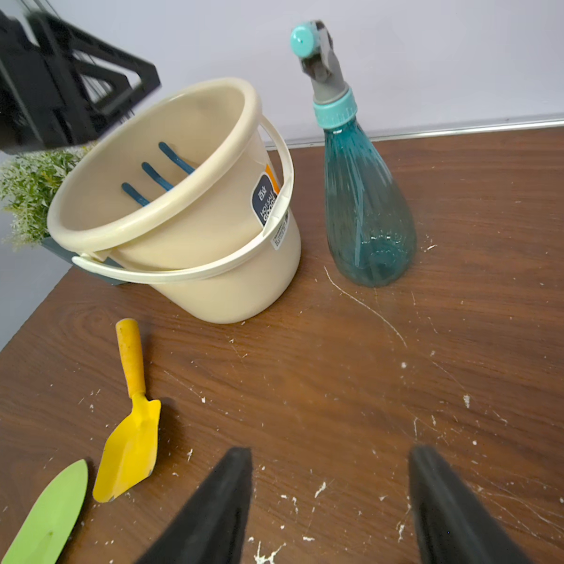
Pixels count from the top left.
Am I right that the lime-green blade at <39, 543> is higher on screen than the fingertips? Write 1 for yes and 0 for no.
0
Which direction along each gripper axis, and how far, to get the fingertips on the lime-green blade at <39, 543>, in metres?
0.279 m left / 0.269 m down / 0.108 m forward
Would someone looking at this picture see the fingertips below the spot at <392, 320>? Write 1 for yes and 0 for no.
1
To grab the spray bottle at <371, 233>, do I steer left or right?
Right
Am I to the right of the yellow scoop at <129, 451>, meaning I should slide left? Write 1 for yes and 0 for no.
1
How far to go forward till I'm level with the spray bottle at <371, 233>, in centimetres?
23.0 cm
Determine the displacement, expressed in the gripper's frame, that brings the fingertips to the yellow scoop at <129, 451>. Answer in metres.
0.201 m left / 0.212 m down / 0.162 m forward
